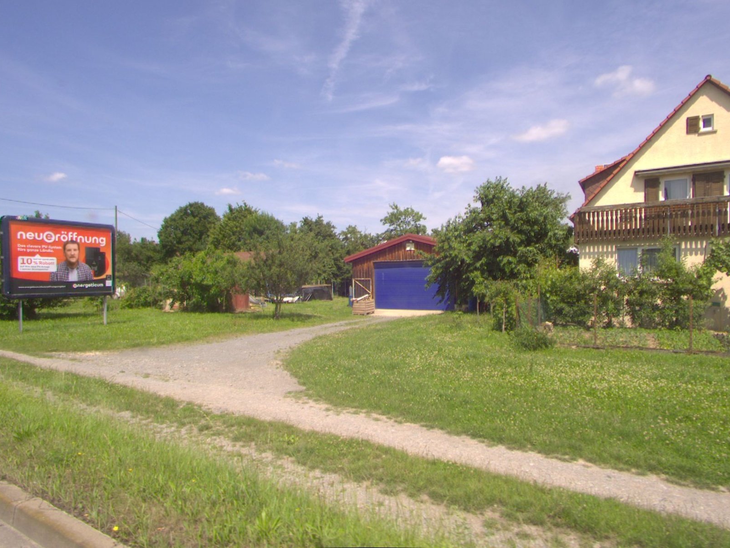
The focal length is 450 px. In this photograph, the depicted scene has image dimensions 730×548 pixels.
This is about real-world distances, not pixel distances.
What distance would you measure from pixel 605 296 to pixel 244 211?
167 ft

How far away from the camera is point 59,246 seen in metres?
17.3

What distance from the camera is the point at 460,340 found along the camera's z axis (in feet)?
43.6

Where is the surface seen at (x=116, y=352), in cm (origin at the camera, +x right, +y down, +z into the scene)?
(-718, 219, 1299)

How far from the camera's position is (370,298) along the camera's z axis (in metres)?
28.8

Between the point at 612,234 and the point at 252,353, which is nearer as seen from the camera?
the point at 252,353

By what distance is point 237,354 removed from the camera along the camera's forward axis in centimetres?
1245

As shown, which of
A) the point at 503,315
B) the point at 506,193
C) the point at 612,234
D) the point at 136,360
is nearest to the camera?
the point at 136,360

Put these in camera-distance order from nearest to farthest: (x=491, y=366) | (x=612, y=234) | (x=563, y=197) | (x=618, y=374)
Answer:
(x=618, y=374) < (x=491, y=366) < (x=612, y=234) < (x=563, y=197)

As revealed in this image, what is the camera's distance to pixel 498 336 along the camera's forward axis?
13419 mm

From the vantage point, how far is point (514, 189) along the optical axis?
21646 millimetres

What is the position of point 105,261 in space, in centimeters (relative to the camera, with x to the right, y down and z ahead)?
(-1080, -50, 1876)

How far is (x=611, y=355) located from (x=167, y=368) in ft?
33.9

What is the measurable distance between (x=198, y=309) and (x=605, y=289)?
66.9 feet

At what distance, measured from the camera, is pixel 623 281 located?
15.8m

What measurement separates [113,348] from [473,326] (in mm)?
11820

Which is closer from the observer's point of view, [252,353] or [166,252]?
[252,353]

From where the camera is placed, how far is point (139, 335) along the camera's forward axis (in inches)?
613

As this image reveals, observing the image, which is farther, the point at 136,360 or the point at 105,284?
the point at 105,284

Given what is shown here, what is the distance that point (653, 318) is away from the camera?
15.2m

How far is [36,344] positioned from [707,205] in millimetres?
22308

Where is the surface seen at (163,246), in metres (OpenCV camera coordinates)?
(-27.68, -3.64, 61.71)

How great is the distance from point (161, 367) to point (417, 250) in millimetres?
16339
